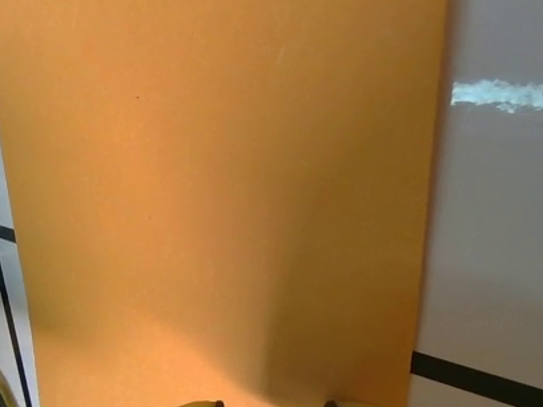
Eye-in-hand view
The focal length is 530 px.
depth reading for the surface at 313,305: 0.09 metres.
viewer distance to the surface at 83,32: 0.10 metres.
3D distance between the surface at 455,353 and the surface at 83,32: 0.09 metres.
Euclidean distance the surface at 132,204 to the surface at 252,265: 0.03 metres.
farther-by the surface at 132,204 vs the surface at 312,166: 0.03 metres.
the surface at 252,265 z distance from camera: 0.09 metres.
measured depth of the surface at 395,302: 0.08 metres.
